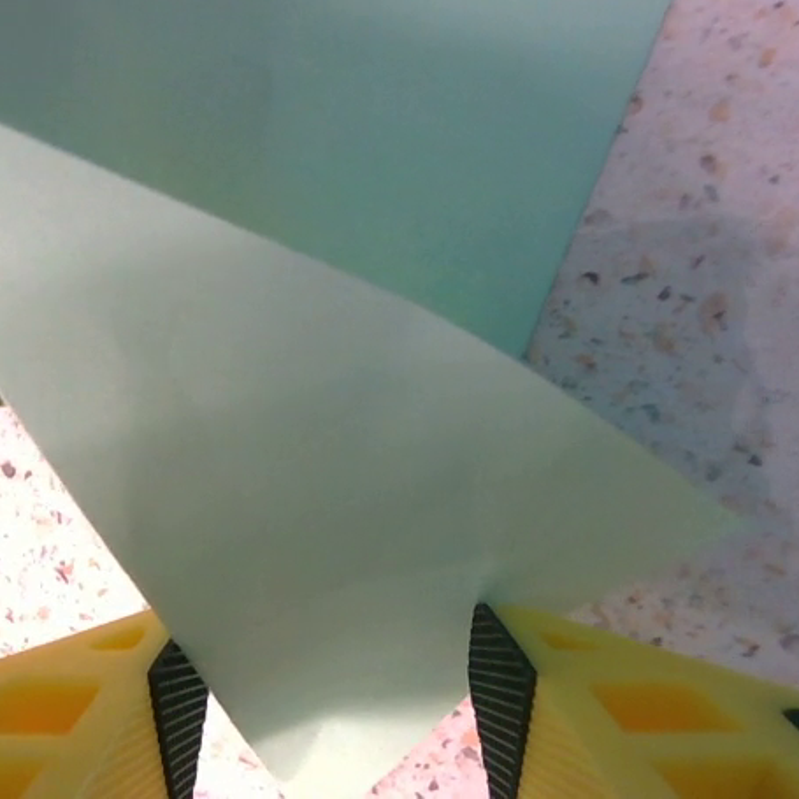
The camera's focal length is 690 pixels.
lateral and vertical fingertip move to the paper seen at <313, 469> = 0.1 inches left, 1.1 inches up
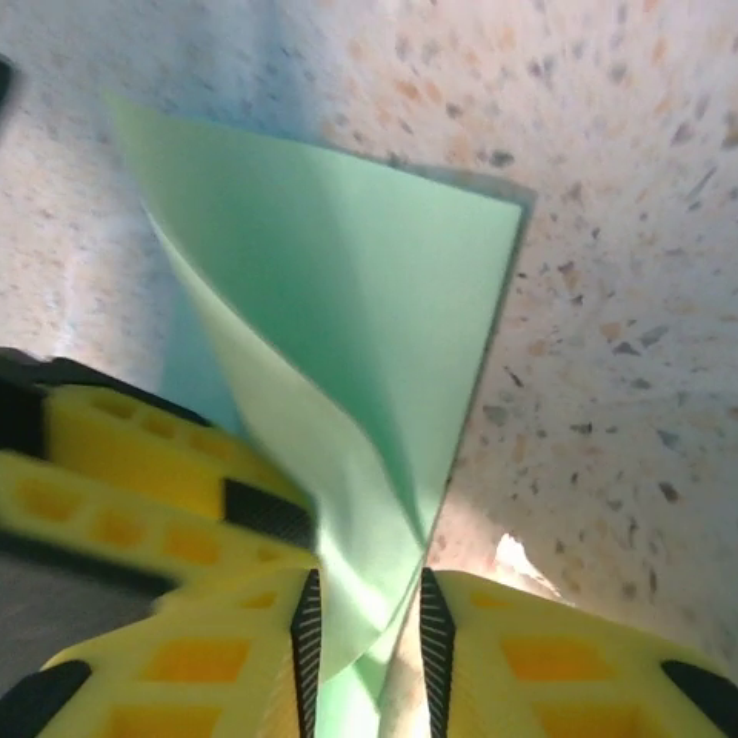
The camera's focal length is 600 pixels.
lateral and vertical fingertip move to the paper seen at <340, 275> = 0.2 inches left, 1.5 inches up
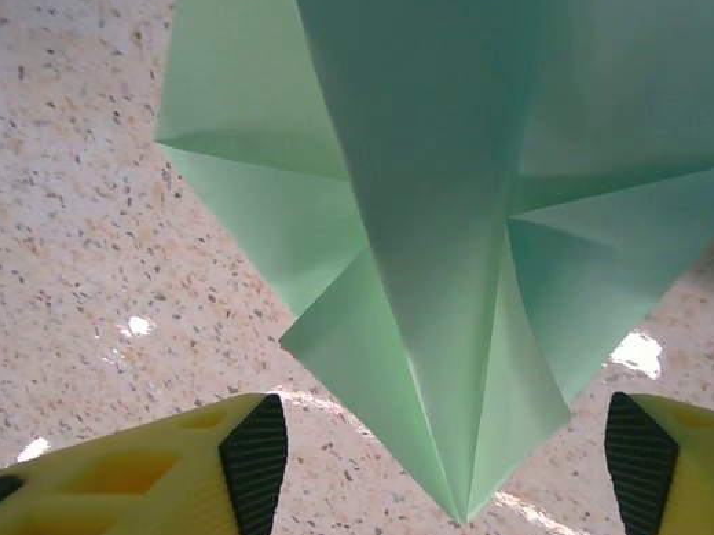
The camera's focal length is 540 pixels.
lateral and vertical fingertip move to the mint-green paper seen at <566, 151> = 1.0 inches right, 1.4 inches up
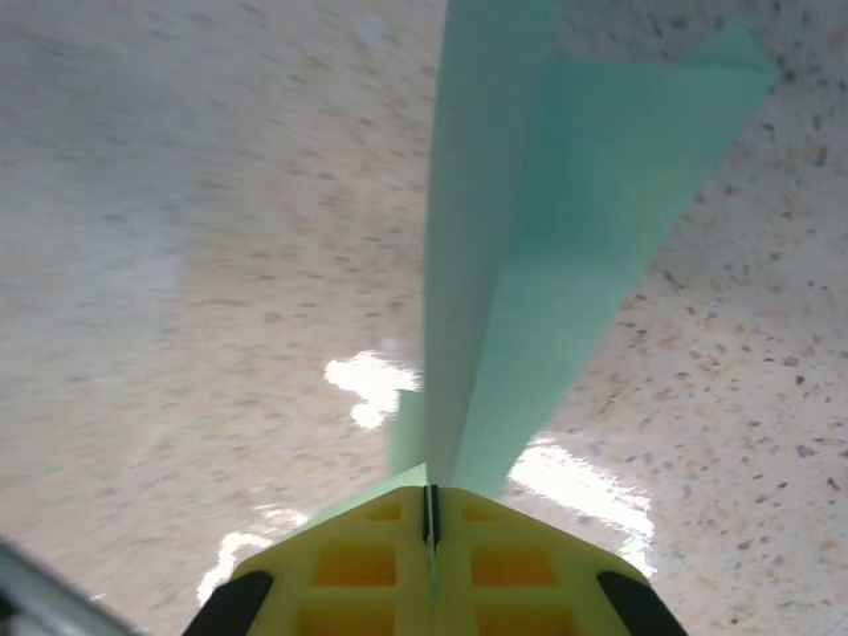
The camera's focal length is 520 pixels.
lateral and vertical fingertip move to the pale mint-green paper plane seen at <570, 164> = 1.5 inches right, 1.9 inches up
